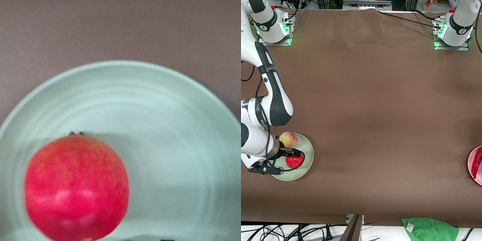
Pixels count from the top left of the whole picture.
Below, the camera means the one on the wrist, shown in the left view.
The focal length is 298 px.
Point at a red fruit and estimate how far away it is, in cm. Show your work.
Location: (76, 188)
Endpoints: (54, 141), (97, 239)
Span in pixels = sqrt((97 - 54)**2 + (239 - 141)**2) = 107 px
Real span ~ 7.8 cm
Distance = focal length * real span / span in pixels = 298 * 7.8 / 107 = 21.7 cm
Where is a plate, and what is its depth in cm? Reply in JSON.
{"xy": [185, 159], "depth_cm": 26.3}
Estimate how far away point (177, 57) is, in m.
0.257
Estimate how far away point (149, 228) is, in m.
0.272
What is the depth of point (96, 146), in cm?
22.2
